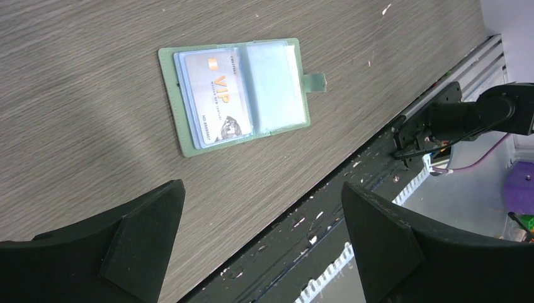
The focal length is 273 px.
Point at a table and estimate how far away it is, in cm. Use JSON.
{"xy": [75, 75], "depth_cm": 22.1}
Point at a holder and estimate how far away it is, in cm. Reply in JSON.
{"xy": [236, 94], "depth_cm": 28.1}
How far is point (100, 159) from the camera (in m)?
0.235
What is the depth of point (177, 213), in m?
0.140
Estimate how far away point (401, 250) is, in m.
0.084
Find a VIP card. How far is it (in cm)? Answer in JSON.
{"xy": [217, 100], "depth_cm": 27.3}
